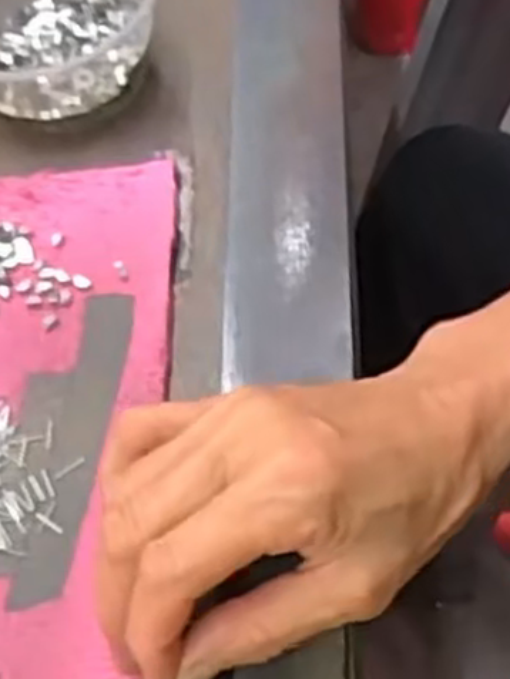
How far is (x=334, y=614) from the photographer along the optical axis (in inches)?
11.51

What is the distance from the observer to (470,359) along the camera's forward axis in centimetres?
32.5

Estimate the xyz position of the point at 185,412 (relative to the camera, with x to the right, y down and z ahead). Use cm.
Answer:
(-2.1, 2.2, 32.3)

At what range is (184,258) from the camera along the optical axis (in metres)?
0.428

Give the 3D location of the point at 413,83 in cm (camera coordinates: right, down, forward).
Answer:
(14.5, -23.3, 95.6)

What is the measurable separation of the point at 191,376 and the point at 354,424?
0.402 ft

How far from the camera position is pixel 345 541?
287 millimetres

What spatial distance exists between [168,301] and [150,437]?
10.0 cm

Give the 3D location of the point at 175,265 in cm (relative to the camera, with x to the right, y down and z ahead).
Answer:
(-3.1, -2.9, 42.6)

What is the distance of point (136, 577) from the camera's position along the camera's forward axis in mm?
284

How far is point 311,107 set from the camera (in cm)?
45.3

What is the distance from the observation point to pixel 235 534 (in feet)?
0.897

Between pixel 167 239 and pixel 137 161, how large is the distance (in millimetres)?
44

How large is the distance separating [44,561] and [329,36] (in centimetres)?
26.0

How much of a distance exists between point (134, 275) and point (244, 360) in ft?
0.196

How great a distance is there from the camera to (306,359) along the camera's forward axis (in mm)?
387

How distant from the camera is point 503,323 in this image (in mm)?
337

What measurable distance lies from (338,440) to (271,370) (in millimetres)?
104

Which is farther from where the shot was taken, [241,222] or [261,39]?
[261,39]
